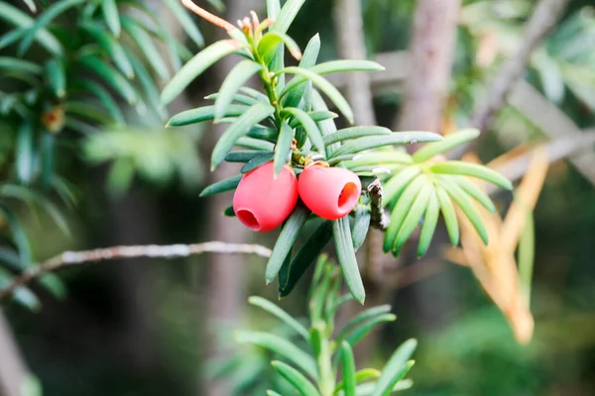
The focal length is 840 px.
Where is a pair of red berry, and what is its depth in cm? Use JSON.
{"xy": [286, 189], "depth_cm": 13.1}
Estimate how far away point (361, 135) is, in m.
0.14
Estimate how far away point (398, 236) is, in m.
0.15
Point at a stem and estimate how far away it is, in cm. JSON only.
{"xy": [269, 86], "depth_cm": 13.5}
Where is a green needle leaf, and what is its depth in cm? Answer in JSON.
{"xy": [333, 69], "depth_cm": 13.2}
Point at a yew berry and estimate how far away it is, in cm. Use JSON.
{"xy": [265, 197], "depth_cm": 12.8}
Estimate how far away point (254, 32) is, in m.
0.13
